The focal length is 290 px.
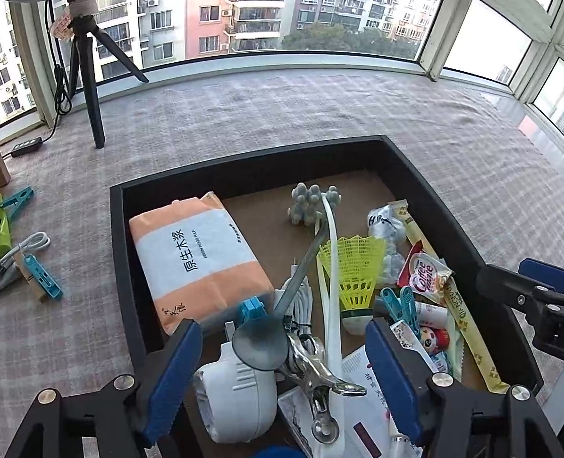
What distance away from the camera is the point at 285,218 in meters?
0.30

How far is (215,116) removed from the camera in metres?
0.39

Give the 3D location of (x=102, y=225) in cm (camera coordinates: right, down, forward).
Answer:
(-19.0, -0.6, 26.5)

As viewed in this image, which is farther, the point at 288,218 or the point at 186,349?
the point at 288,218

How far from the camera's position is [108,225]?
0.27m

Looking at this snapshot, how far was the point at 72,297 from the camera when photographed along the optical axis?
8.50 inches

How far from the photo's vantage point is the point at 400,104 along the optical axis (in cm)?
50.4

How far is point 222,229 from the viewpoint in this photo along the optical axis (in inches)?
8.75

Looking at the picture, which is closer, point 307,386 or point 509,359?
point 307,386

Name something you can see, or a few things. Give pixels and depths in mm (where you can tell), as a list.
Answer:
- black rectangular tray (120, 256): 198 mm
- long-handled metal spoon (264, 341): 179 mm
- pink checked cloth (54, 350): 183 mm
- black tripod (89, 81): 280 mm
- white coiled cable (25, 246)

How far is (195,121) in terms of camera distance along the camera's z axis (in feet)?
1.25

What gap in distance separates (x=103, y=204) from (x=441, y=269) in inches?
14.42

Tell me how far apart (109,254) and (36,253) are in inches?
3.95

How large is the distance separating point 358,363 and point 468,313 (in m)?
0.14

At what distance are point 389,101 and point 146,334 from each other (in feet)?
1.80

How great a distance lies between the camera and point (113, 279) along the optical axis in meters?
0.23

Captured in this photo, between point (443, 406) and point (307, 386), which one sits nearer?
point (443, 406)

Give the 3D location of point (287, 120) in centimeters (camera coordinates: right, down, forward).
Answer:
(0.7, -16.0, 40.5)
